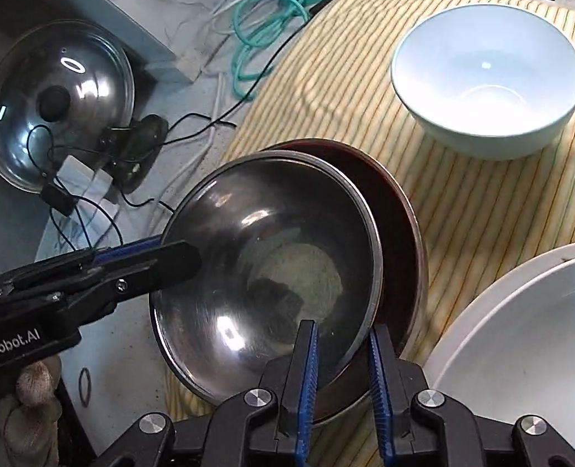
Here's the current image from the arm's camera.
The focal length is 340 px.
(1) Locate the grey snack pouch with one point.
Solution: Grey snack pouch not found.
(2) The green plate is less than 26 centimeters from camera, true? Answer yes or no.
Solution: No green plate in this image.
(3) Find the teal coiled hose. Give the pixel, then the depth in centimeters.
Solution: (264, 27), 44.2 centimeters
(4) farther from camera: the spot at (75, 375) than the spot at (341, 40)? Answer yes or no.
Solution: Yes.
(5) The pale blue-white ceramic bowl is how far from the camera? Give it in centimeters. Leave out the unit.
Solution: 17.3
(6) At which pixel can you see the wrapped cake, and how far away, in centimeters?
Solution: Not visible.
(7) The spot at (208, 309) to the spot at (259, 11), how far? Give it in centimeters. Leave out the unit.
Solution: 50.8
